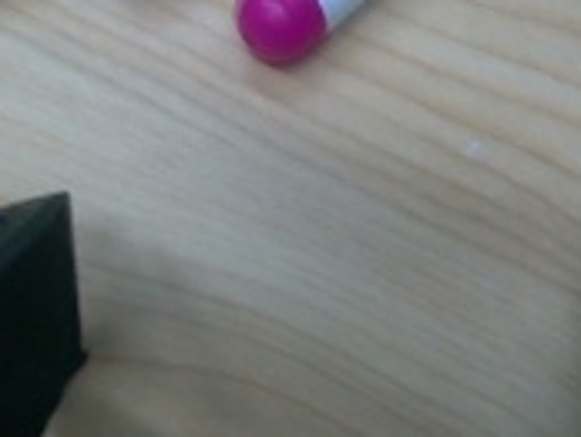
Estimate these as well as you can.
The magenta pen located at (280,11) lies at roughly 115 mm from the camera.
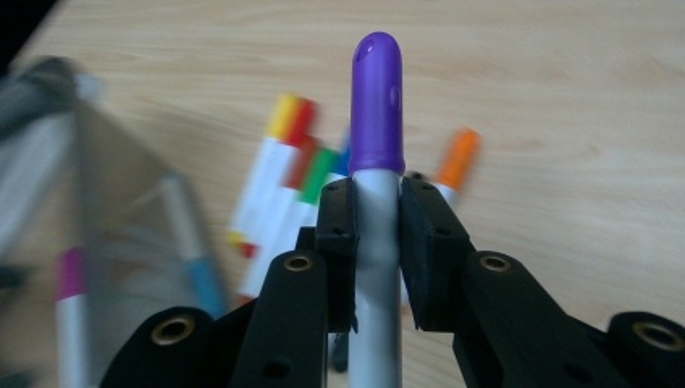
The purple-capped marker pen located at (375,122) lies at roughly 109 mm from the camera.
